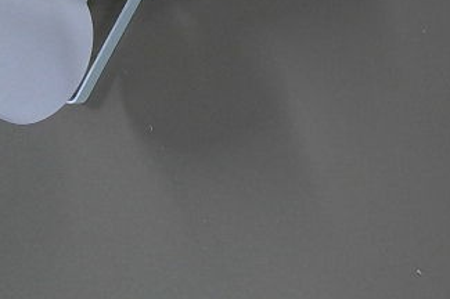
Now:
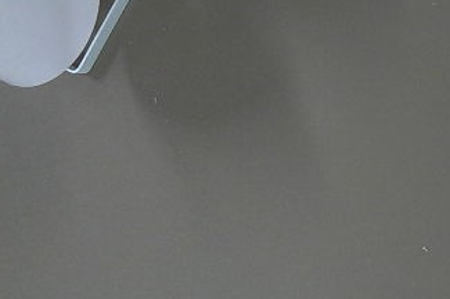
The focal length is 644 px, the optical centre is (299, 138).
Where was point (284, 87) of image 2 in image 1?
[277, 114]
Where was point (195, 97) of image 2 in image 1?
[190, 125]
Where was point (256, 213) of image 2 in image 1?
[252, 238]
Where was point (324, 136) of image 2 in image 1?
[318, 161]
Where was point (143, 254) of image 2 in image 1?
[141, 279]
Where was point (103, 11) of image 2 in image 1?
[97, 45]
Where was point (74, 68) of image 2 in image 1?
[71, 99]
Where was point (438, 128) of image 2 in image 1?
[429, 152]
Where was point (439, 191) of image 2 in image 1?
[431, 215]
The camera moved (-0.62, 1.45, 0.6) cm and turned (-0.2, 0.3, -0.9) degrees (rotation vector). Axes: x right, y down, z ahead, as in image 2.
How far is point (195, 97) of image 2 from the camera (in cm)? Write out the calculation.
In image 1: (190, 125)
Lens distortion: small
Corrected for the turn = (190, 125) rotated by (0.2, -0.3, 0.9) degrees = (187, 121)
Shift in y = 121 - 97 = 24 px
Pixels from centre = 121 - 138 = -17 px
Depth = (focal length · move down - pixels from centre · move ahead) / shift = (644 · 1.45 - (-17) · 0.6) / 24 = (933.8 - (-10.2)) / 24 = 944 / 24 = 39.3 cm
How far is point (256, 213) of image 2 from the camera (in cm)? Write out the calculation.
In image 1: (252, 238)
Lens distortion: small
Corrected for the turn = (252, 238) rotated by (0.2, -0.3, 0.9) degrees = (247, 235)
Shift in y = 235 - 213 = 22 px
Pixels from centre = 235 - 138 = 97 px
Depth = (focal length · move down - pixels from centre · move ahead) / shift = (644 · 1.45 - 97 · 0.6) / 22 = (933.8 - 58.2) / 22 = 875.6 / 22 = 39.8 cm
